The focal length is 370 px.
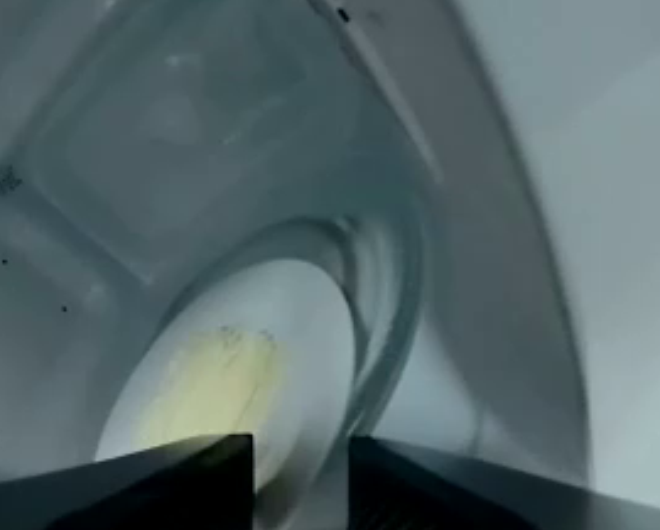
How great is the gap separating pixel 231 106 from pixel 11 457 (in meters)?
0.300

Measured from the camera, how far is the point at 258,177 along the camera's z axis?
0.297 metres

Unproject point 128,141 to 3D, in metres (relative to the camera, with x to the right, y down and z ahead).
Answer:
(-0.164, -0.102, 0.271)

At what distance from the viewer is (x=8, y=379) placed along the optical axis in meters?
0.219

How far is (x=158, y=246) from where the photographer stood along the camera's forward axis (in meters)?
0.336

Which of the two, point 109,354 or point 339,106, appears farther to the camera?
point 109,354

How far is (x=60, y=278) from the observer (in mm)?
300

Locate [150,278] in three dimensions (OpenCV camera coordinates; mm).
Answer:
(-183, 14, 356)

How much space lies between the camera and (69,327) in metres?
0.290

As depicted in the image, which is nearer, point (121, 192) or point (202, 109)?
point (202, 109)

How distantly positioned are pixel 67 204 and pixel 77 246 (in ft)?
0.139

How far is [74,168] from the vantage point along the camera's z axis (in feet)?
0.911

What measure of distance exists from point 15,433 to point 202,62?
11.84 inches

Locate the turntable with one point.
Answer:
(388,280)

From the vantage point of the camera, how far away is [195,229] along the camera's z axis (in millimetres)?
326

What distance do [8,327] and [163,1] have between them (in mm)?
275

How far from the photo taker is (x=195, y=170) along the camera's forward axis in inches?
11.51
